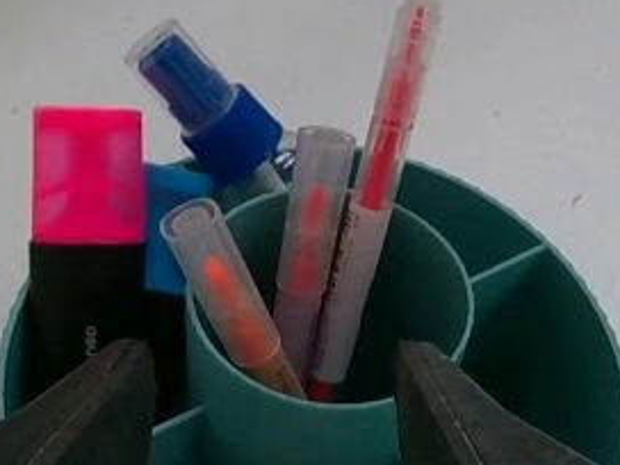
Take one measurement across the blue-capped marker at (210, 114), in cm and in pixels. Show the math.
Real size ≈ 2.0 cm
Endpoints: (182, 136), (245, 88)
Size in the image = sqrt((245 - 182)^2 + (136 - 88)^2) = 79 px
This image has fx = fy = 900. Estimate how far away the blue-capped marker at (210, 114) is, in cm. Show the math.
Depth = focal length * real size / size in the image = 900 * 2.0 / 79 = 22.8 cm
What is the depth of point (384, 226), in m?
0.21
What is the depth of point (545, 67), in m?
0.45
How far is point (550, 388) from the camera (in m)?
0.24
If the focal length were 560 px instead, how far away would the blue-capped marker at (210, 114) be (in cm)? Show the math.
Depth = focal length * real size / size in the image = 560 * 2.0 / 79 = 14.2 cm
